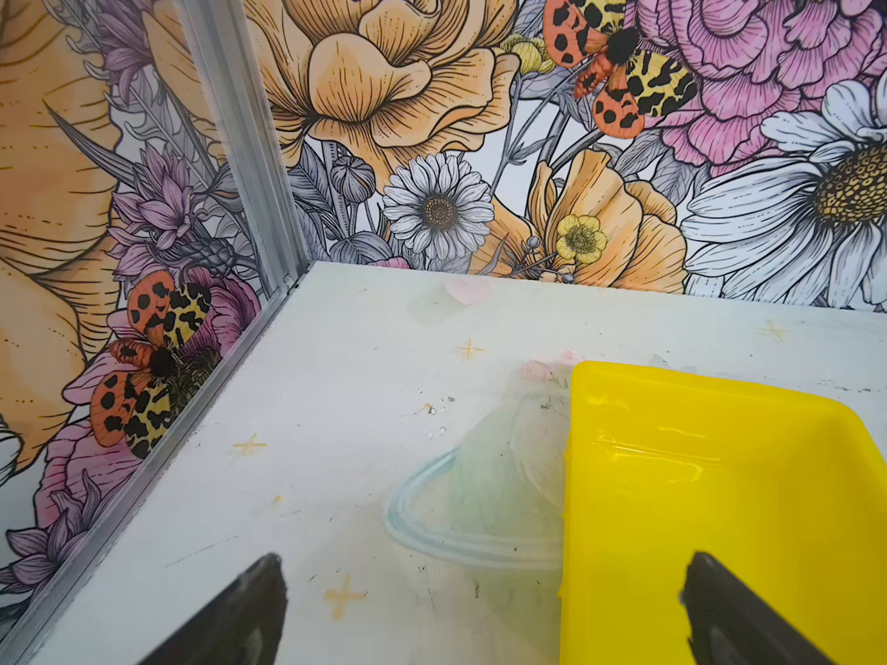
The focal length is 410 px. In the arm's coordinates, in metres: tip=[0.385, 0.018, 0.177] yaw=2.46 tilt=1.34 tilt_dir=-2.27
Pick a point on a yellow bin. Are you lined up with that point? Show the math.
Yellow bin: pixel (737, 471)
Where the gripper would land if lowered vertically: below the picture
Gap right in the picture ≈ 0.193 m
Gap up in the picture ≈ 0.133 m
Picture right, in the arm's axes = (cos(yaw), sin(yaw)) = (cos(2.46), sin(2.46)) = (-0.777, 0.630)
Picture up, in the arm's axes = (-sin(yaw), cos(yaw)) = (-0.630, -0.777)
Move = gap right * picture right + gap up * picture up = 0.193 * (-0.777, 0.630) + 0.133 * (-0.630, -0.777) = (-0.234, 0.018) m
Goal = tip + move = (0.385, 0.018) + (-0.234, 0.018) = (0.151, 0.036) m
Length of the move = sqrt((-0.234)^2 + 0.018^2) = 0.235 m
Lined up (within 0.02 m)? 0.235 >= 0.02, so no
